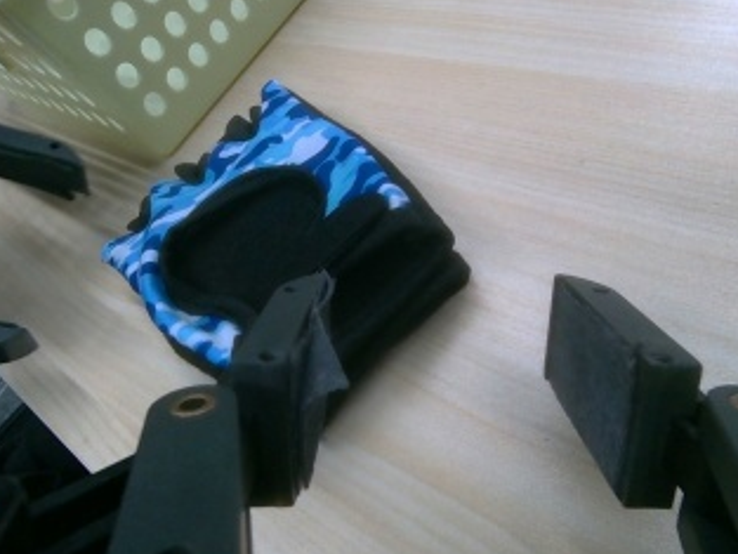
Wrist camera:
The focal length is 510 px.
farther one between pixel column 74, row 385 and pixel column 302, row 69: pixel column 302, row 69
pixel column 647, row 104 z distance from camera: 156 mm
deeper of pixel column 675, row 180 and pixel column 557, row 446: pixel column 675, row 180
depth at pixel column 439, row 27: 213 mm
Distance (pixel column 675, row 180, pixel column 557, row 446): 82 mm
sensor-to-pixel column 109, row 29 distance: 196 mm
